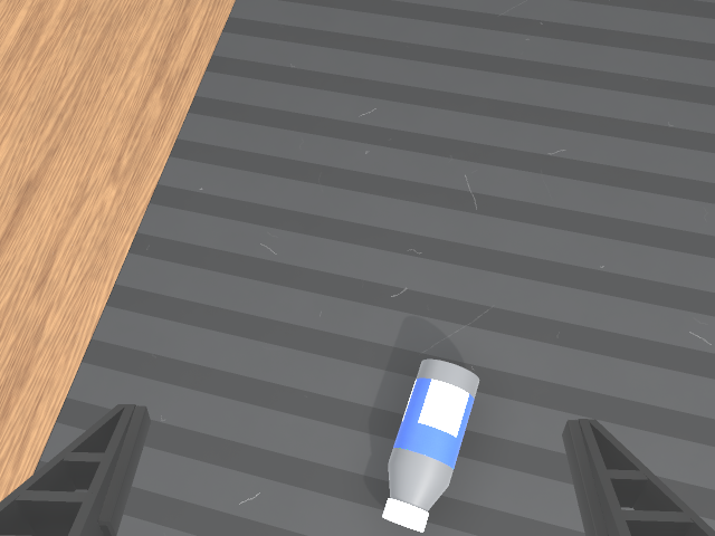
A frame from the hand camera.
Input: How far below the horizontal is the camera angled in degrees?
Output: 66
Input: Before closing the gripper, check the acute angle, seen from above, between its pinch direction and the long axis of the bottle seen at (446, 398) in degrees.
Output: 72
